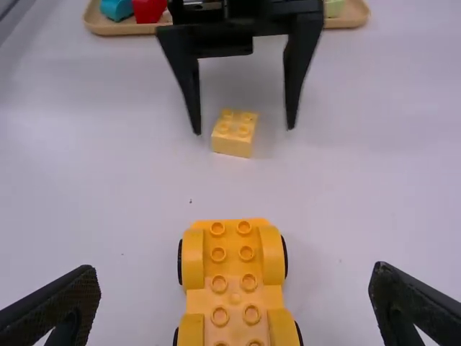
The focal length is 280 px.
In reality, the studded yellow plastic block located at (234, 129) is 3 centimetres wide.
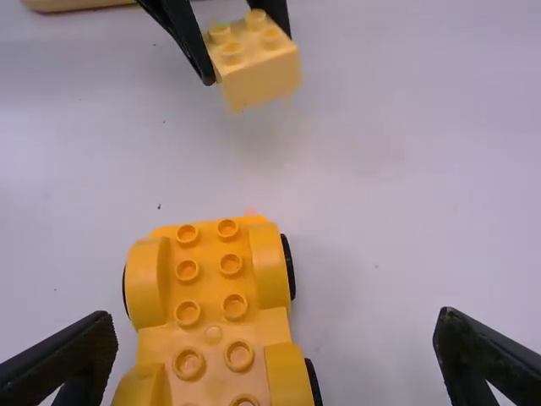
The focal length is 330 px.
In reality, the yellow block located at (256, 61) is 3 centimetres wide.
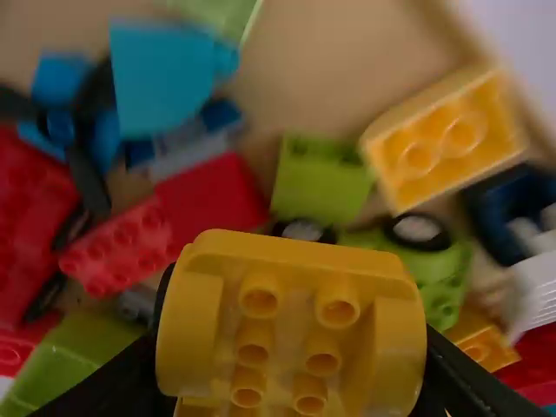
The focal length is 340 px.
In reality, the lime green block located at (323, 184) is 3 centimetres wide.
